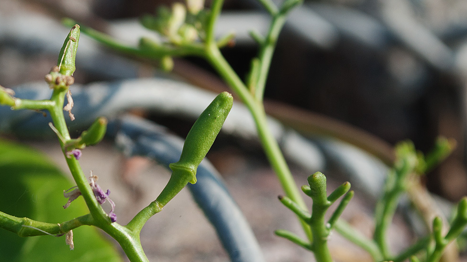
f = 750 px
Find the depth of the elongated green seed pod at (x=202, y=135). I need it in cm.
About 10.0 cm
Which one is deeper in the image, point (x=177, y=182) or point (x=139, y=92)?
Point (x=139, y=92)
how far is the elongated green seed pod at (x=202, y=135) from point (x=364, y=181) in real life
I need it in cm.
About 10.3 cm
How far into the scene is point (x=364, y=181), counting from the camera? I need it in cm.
About 19.4 cm
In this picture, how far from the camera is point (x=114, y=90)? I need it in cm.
About 15.1 cm
